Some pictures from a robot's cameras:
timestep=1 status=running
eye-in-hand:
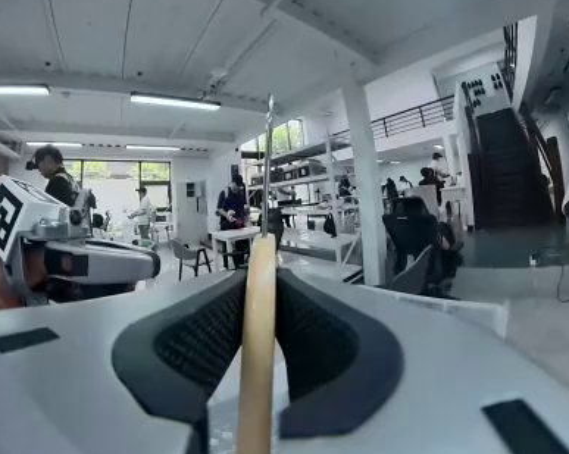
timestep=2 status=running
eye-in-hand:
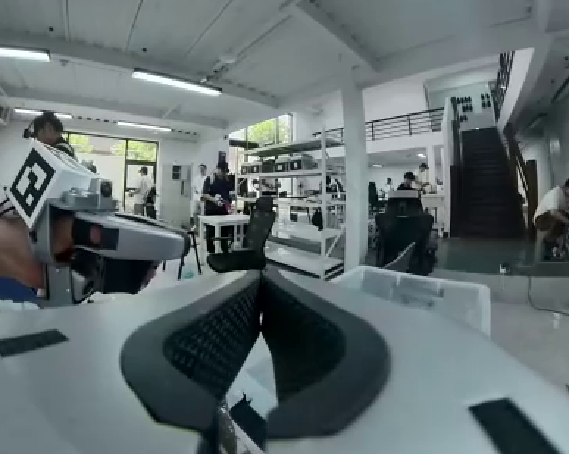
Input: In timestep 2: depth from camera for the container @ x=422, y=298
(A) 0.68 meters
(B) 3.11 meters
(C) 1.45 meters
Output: A
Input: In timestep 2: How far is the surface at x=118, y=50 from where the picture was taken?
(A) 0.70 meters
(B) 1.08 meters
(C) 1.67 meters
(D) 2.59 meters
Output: C
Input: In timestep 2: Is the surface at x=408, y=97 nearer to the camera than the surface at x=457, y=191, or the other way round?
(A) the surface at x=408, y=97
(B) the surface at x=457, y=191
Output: B
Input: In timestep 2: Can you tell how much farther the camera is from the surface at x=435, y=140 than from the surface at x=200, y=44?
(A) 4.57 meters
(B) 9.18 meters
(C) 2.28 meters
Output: A
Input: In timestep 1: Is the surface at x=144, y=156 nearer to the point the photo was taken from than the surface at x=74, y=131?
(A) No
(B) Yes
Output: A
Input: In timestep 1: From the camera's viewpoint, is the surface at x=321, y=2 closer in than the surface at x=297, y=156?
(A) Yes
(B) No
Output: A
